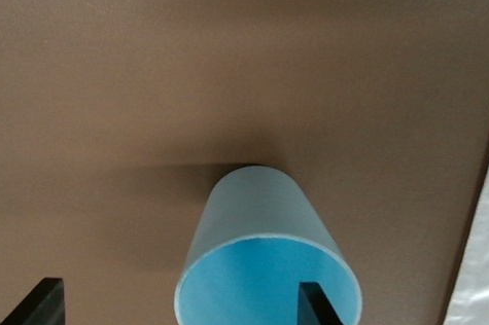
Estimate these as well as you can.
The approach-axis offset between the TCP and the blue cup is 4 cm.
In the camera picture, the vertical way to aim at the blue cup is down.
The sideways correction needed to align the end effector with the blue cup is 3 cm right.
